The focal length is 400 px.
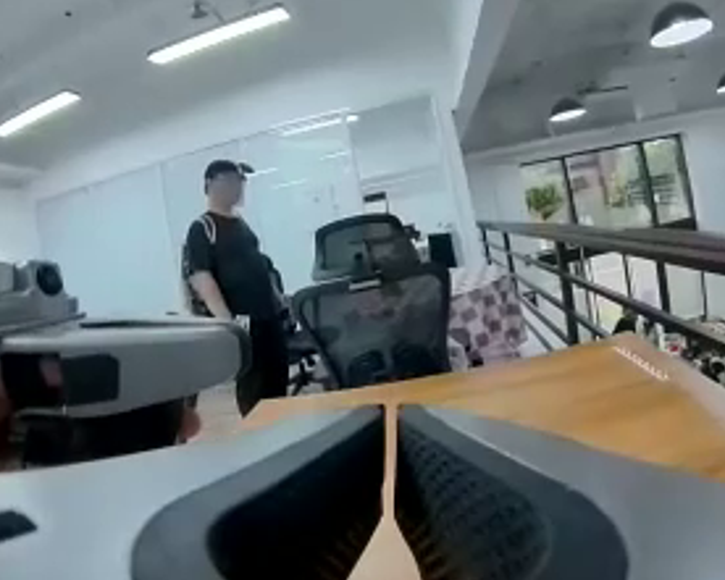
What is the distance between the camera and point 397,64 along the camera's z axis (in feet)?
11.889

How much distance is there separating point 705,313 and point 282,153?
28.124ft

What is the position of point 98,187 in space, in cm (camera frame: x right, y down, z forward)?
(-334.7, -117.5, 446.2)

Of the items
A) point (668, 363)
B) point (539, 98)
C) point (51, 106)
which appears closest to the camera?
point (668, 363)

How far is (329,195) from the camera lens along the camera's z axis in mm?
4043

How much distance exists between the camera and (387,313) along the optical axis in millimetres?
1368

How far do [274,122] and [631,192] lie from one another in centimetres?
660.7

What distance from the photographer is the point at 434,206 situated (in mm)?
6018

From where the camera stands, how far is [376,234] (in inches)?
50.97

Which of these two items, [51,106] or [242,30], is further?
[51,106]

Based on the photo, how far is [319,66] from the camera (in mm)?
3749

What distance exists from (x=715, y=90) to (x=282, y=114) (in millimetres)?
7319

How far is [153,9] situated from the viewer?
3.150 meters

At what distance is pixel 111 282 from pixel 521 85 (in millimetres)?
6784

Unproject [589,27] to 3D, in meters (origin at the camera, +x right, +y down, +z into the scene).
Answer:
(3.268, -3.723, 4.385)

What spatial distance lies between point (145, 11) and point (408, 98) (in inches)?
112.14

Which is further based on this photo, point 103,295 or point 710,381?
point 103,295

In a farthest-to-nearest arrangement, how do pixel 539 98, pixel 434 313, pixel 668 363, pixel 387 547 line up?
pixel 539 98, pixel 434 313, pixel 668 363, pixel 387 547

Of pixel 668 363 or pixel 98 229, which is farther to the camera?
pixel 98 229

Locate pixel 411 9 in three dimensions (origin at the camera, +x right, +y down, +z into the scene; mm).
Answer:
(462, -2892, 3451)

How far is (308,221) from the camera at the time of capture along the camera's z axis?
4.120 metres

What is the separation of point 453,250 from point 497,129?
2.356m

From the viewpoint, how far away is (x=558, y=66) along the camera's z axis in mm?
5439
